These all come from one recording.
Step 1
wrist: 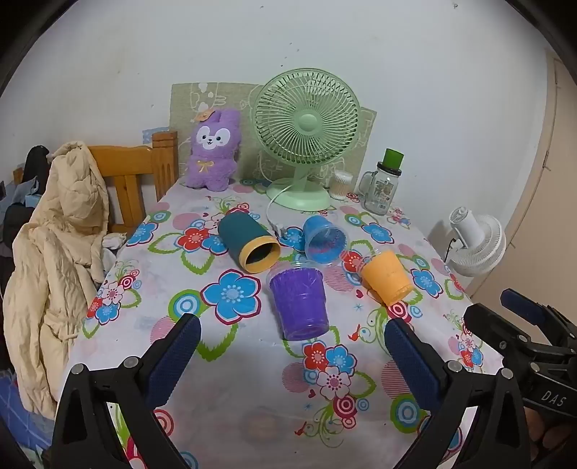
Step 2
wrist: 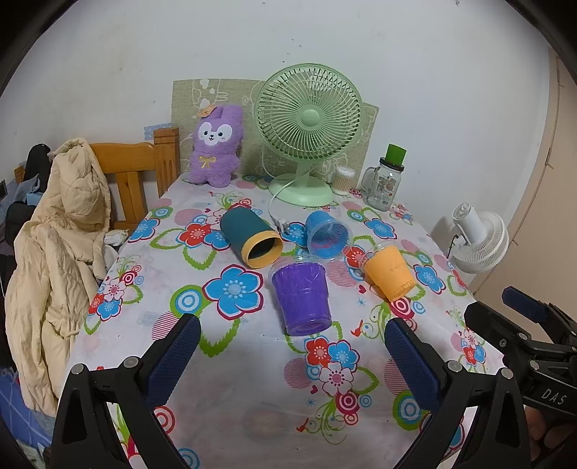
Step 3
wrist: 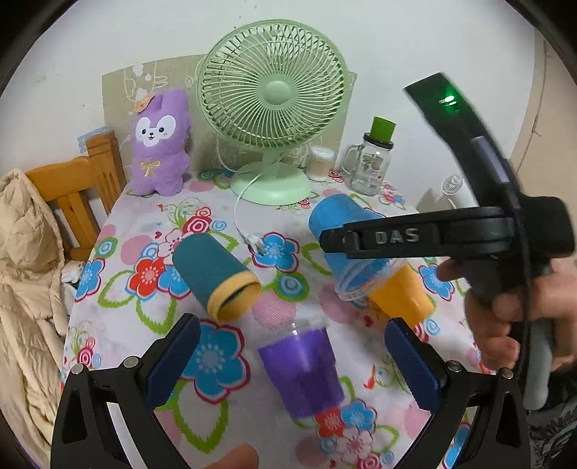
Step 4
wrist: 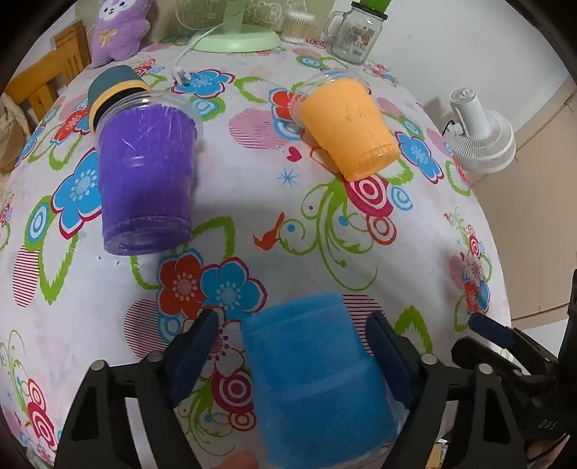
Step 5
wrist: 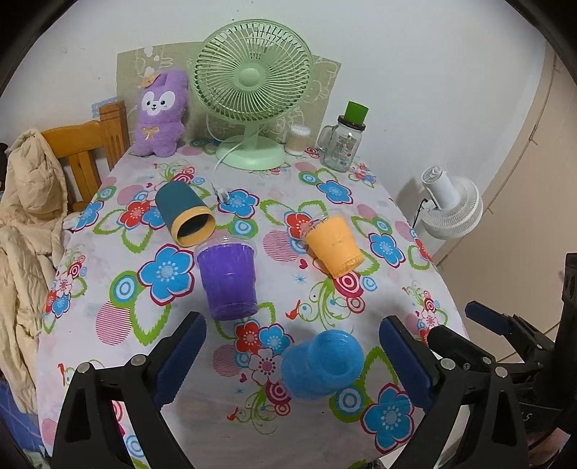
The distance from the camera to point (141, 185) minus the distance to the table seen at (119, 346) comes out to 0.175 m.
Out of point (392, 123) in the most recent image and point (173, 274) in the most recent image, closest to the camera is point (173, 274) in the most recent image.
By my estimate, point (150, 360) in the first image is 0.066 m from the camera.
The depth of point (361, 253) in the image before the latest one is 0.160 m.
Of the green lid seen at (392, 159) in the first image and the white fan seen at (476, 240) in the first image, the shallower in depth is the green lid.
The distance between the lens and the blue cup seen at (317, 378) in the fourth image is 0.077 m.
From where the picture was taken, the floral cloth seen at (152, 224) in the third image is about 0.334 m away.
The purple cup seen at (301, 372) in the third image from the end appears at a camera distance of 0.159 m.
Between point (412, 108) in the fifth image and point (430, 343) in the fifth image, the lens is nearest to point (430, 343) in the fifth image.
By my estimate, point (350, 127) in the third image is 0.508 m from the camera.
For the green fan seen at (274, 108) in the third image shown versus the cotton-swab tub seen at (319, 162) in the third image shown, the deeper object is the cotton-swab tub.
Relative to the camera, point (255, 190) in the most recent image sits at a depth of 0.420 m.
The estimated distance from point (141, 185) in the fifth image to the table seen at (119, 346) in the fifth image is 0.318 m.
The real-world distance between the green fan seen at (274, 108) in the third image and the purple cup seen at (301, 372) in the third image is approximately 0.302 m.
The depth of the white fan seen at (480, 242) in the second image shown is 0.623 m.
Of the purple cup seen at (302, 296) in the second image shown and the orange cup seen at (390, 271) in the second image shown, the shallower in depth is the purple cup.
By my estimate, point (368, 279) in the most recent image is 0.336 m from the camera.
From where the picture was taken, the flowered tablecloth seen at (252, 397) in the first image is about 0.194 m away.
